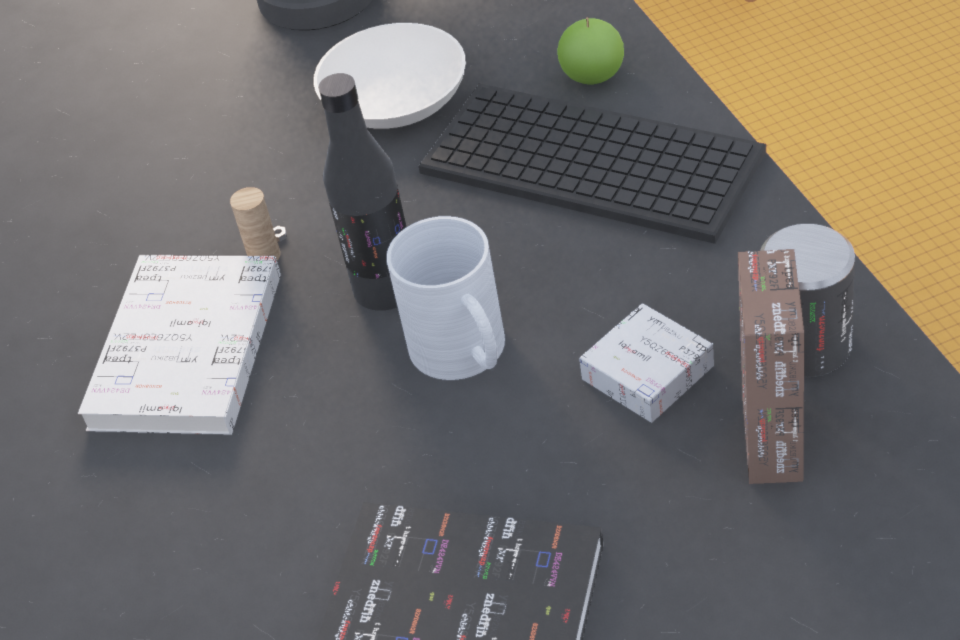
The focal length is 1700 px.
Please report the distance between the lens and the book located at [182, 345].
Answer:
1.48m
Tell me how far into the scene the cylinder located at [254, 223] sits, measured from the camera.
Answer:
1.53m
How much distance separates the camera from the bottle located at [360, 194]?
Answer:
1.41m
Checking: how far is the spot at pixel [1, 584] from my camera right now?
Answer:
1.36m
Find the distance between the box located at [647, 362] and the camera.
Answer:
1.39m
